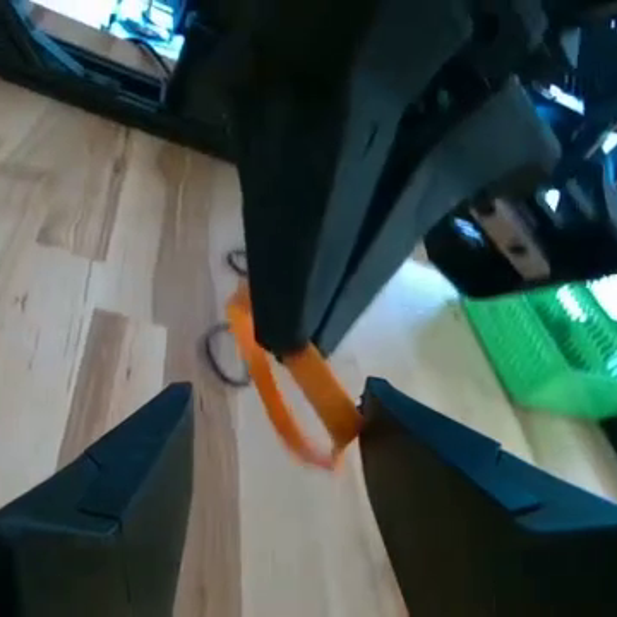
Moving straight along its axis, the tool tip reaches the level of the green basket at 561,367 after 0.245 meters.
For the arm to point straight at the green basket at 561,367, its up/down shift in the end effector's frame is 0.115 meters down.
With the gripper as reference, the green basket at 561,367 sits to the right.
